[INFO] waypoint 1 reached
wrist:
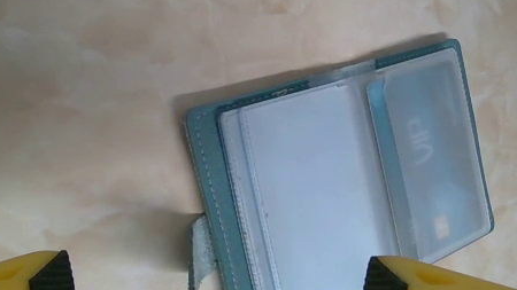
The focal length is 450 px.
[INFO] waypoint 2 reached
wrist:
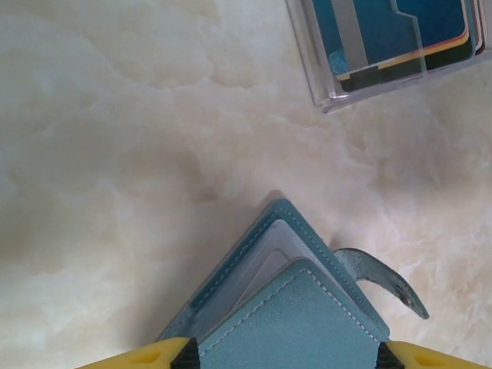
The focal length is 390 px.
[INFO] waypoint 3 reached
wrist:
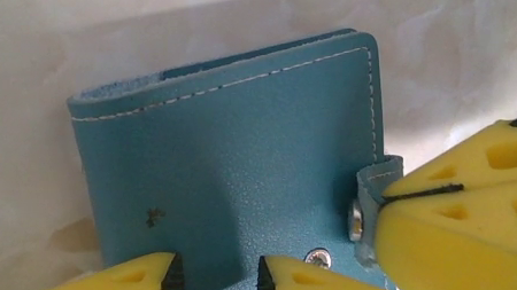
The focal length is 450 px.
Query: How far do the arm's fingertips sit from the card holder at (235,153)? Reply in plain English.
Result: 0.026 m away.
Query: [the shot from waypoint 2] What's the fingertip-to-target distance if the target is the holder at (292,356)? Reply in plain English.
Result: Looks like 0.038 m.
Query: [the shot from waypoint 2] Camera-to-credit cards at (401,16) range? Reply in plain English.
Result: The depth is 0.147 m.
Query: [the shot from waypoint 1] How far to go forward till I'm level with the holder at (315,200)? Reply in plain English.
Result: That'd be 0.079 m.
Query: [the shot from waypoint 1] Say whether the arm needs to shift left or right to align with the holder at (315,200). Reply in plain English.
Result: My answer: right.
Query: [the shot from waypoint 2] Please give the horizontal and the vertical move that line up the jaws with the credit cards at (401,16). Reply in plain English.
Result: That's 0.042 m to the right and 0.076 m up.
